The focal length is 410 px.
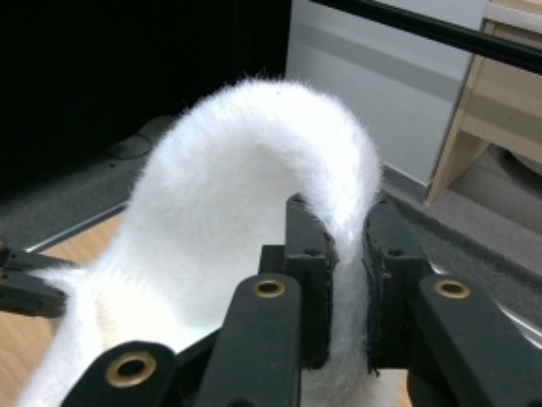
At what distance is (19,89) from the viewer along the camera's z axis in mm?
1225

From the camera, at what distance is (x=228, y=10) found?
1.352m

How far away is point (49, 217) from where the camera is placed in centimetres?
140.0

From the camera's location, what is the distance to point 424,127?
4.434 ft

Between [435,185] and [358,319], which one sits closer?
[358,319]

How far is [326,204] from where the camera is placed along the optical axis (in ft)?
0.328

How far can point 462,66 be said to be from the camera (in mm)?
1167

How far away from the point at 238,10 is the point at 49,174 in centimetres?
83.3

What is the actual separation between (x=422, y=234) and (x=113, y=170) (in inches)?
45.81

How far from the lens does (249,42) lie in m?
1.354

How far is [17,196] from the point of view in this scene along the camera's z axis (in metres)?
1.435

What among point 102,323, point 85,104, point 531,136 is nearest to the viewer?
point 102,323

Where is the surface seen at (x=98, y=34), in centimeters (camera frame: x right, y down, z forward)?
(-53.1, -52.3, 129.9)

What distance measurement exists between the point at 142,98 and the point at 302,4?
0.683 meters

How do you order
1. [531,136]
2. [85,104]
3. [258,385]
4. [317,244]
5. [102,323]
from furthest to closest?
[85,104] > [531,136] > [102,323] > [317,244] > [258,385]

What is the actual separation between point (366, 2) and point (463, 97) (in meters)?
0.461

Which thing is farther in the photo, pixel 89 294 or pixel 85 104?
pixel 85 104

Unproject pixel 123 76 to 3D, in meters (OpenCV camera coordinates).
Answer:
(-0.504, -0.438, 1.439)

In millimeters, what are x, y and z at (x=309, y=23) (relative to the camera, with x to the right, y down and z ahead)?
(145, -666, 1495)

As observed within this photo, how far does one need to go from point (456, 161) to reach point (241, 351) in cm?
155.8

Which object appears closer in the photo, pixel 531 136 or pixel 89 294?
pixel 89 294

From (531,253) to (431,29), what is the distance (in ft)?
2.785

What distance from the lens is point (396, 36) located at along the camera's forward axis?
1274 millimetres
